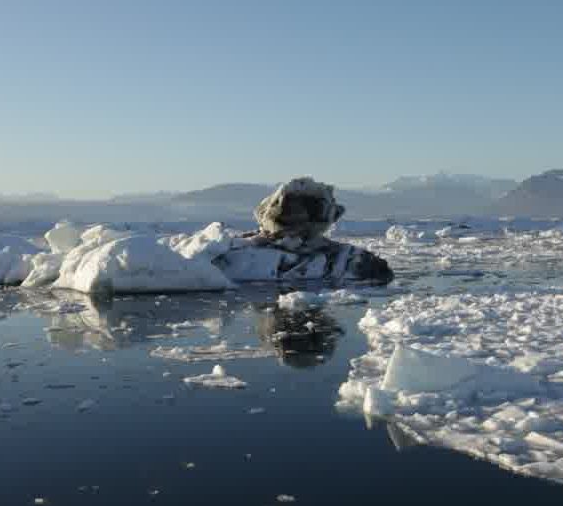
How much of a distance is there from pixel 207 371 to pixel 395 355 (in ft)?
7.46

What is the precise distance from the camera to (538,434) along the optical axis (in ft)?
17.2

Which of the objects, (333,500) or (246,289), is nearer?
(333,500)

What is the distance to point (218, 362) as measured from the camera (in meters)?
8.21

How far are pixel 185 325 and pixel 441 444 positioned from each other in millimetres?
6223

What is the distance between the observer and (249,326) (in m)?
10.9

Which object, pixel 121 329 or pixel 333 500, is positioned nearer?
pixel 333 500

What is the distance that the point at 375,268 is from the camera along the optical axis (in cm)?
1878

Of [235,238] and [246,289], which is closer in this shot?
[246,289]

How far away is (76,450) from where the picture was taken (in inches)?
207

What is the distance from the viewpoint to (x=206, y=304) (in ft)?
44.5

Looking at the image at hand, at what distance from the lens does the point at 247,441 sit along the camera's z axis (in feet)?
17.9

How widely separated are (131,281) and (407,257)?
14944mm

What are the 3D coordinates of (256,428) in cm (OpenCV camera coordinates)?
(-21, 145, 575)

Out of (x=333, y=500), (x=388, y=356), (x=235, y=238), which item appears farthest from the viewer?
(x=235, y=238)

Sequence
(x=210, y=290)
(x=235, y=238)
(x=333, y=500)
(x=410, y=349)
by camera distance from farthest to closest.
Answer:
(x=235, y=238) > (x=210, y=290) > (x=410, y=349) > (x=333, y=500)

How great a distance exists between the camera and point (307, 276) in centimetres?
1904

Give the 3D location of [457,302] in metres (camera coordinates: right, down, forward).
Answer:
(3.13, 0.88, 12.34)

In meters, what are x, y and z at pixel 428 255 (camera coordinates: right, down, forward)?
(6.02, 0.10, 28.45)

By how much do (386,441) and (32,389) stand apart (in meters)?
3.67

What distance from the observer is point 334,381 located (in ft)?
23.9

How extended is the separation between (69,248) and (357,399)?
15.6 meters

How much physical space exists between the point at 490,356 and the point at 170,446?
412cm
